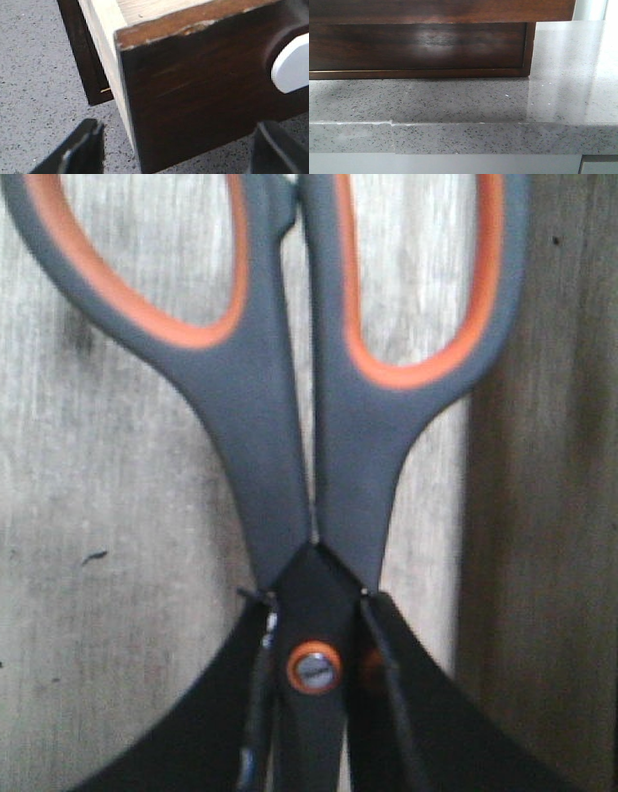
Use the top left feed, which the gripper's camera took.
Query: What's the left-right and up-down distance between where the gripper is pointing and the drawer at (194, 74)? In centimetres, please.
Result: 0.6cm right, 0.9cm up
